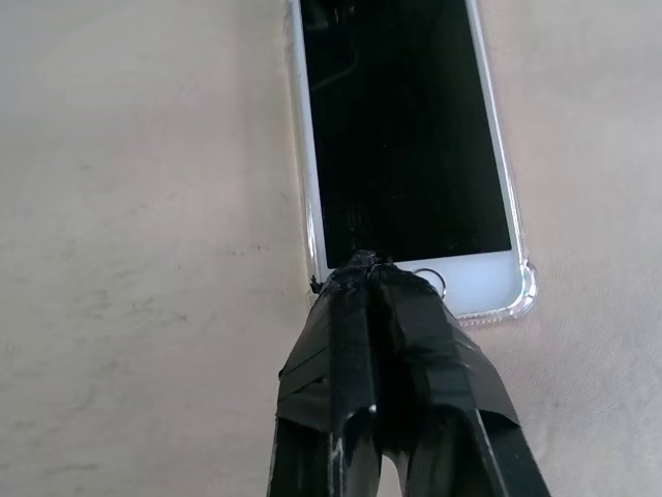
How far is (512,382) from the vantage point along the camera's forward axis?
0.336 feet

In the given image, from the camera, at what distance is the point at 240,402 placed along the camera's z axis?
3.87 inches

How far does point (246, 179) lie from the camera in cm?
10.7

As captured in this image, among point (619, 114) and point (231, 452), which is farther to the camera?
point (619, 114)

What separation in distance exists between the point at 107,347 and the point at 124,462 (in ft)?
0.088

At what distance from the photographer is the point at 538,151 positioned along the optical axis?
0.114 m

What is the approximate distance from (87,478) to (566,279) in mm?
128

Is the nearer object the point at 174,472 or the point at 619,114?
the point at 174,472

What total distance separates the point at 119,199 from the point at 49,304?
31 millimetres

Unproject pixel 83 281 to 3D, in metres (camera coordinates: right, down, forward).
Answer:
(-0.060, 0.008, 0.101)

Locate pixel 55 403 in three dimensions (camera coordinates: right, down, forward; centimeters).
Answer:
(-6.4, 3.7, 9.5)

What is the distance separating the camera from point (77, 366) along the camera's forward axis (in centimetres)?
9.7

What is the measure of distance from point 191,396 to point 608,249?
0.116 metres

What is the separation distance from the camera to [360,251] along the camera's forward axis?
10.2 centimetres

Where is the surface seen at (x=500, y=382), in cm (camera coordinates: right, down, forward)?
(2.7, 2.1, 6.3)

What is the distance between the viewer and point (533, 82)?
11.7cm

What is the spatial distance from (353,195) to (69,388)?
83 millimetres

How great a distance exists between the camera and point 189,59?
0.363 feet

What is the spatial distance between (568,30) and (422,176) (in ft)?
0.217

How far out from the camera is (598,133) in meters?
0.116
